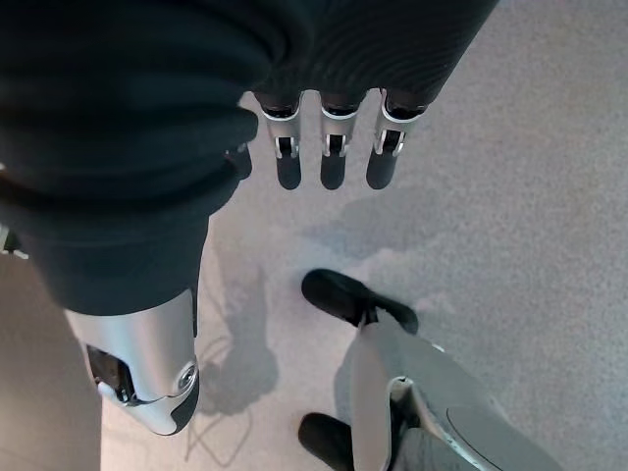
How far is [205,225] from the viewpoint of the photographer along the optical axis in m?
0.09

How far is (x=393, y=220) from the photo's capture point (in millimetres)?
505

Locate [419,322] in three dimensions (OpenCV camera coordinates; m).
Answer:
(0.193, 0.116, 0.502)

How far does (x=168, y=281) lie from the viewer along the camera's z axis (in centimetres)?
9.1

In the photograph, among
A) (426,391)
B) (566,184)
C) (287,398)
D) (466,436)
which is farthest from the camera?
(287,398)

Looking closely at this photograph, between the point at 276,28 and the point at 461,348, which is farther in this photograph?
the point at 461,348

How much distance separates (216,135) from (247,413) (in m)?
0.62

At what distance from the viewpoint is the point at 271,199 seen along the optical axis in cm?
56.4

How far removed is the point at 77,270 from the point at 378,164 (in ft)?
0.49

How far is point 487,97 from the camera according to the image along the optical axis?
18.09 inches

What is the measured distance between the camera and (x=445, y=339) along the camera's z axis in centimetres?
49.2

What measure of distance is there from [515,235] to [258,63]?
0.51 meters

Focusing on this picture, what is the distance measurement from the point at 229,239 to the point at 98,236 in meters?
0.53

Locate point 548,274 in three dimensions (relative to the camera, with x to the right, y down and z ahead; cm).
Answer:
(36.0, 3.5, 45.3)

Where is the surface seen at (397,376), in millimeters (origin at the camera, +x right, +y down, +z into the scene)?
(67, 86, 213)

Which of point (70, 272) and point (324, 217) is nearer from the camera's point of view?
point (70, 272)

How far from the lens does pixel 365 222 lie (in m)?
0.52

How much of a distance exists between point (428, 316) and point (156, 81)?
51.8cm

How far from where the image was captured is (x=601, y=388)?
44.2 cm

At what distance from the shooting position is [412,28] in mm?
71

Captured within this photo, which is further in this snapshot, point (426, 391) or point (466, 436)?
point (426, 391)

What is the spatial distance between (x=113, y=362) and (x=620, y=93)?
640 mm

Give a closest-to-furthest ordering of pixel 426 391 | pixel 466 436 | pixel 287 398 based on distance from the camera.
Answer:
pixel 466 436 < pixel 426 391 < pixel 287 398
